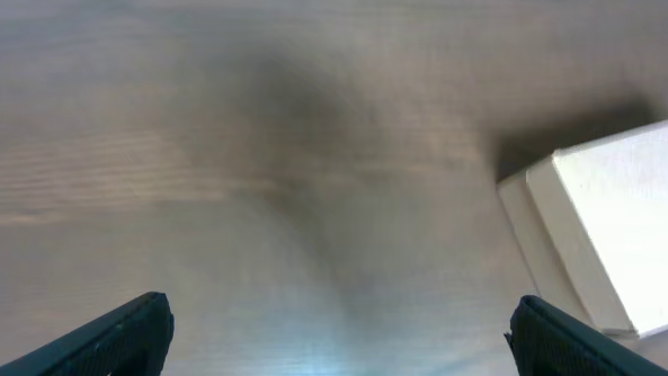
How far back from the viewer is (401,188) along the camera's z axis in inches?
14.95

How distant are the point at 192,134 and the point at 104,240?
13.6cm

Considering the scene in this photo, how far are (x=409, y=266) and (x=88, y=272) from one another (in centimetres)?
31.2

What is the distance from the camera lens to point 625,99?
410 mm

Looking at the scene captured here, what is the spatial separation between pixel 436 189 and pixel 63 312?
14.98 inches

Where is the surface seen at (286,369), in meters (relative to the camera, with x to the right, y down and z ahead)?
(-0.043, 0.165, 0.333)

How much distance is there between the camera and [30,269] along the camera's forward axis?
0.355 meters

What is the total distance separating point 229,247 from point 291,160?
108mm

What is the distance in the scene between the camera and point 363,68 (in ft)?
1.371

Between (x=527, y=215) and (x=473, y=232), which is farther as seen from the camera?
(x=473, y=232)

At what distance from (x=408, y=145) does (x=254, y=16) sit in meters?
0.242

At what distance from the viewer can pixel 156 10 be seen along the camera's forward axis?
43.8 cm

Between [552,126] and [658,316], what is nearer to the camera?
[658,316]

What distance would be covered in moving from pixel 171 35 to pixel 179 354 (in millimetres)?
348

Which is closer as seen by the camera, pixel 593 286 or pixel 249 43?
pixel 593 286

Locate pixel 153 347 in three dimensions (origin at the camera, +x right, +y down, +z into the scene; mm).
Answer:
(-44, 39, 90)

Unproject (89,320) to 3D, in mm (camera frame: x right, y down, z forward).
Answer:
(-229, 124, 343)

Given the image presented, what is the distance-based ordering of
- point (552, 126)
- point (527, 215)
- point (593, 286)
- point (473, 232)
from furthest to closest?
point (552, 126), point (473, 232), point (527, 215), point (593, 286)

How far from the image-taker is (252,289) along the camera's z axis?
352 millimetres

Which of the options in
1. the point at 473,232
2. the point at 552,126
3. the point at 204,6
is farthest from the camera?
the point at 204,6

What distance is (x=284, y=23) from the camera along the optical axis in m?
0.434

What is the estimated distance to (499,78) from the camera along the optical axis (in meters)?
0.416

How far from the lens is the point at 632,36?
433 mm
